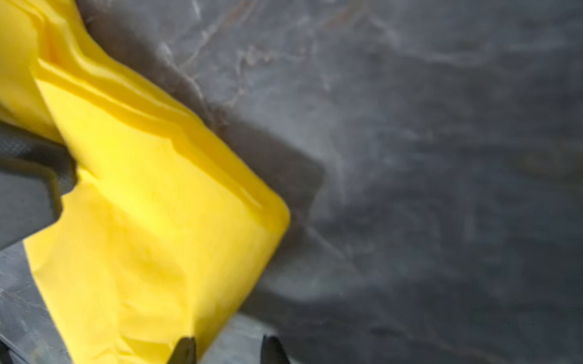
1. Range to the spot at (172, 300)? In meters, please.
The camera is 0.10 m from the spot at (172, 300).
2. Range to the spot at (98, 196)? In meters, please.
The camera is 0.10 m from the spot at (98, 196).
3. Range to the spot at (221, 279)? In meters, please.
The camera is 0.09 m from the spot at (221, 279).
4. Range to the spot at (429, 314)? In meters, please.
The camera is 0.08 m from the spot at (429, 314).
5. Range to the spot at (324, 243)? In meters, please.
The camera is 0.08 m from the spot at (324, 243).
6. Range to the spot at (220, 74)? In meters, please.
The camera is 0.07 m from the spot at (220, 74).
